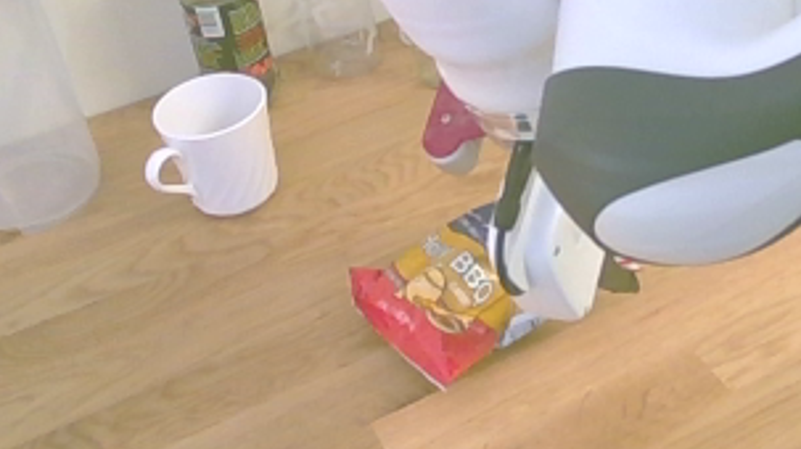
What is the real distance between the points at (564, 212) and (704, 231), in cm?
15.9
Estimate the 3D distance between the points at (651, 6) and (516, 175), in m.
0.160
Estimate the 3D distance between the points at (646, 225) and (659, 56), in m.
0.056
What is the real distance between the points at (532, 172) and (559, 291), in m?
0.062
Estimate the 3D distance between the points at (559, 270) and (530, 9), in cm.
14.7
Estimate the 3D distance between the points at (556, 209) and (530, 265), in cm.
2.9
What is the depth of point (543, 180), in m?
0.495
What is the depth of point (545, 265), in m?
0.485
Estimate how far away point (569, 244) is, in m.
0.503
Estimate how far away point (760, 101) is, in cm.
30.3
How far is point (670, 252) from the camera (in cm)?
35.3
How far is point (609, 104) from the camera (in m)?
0.328
